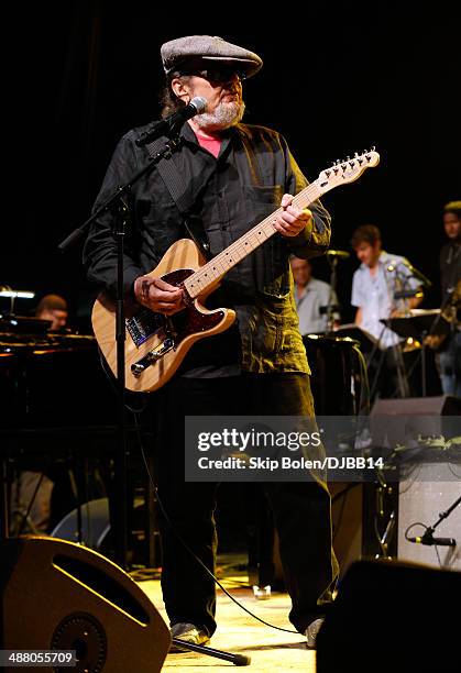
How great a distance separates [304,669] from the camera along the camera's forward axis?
3312mm

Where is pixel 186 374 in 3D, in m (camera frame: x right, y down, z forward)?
(-0.16, 0.14, 3.64)

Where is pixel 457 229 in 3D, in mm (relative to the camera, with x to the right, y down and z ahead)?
(2042, -967, 8859)

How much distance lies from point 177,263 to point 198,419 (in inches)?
22.9

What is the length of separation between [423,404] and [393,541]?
7.89 ft

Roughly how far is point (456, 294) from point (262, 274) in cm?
501

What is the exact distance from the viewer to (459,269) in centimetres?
879

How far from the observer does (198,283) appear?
3537 mm

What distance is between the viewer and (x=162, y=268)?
3.65m

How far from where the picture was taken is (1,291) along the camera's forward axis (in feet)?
20.1

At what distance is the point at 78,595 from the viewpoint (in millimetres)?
2676

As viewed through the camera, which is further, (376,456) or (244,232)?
(376,456)

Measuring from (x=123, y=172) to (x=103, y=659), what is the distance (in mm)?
1871

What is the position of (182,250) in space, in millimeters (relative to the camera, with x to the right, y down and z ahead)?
(-178, -318, 3621)

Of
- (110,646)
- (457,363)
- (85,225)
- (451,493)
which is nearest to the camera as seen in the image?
(110,646)

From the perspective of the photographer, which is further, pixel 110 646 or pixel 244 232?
pixel 244 232

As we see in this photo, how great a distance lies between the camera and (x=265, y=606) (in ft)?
15.5

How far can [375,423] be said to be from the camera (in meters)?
6.28

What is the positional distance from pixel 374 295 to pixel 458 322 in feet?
3.88

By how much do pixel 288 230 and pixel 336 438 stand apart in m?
2.31

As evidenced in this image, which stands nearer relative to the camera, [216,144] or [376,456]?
[216,144]

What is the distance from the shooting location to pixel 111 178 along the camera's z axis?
3.81m

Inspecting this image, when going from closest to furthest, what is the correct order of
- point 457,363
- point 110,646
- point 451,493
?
point 110,646
point 451,493
point 457,363
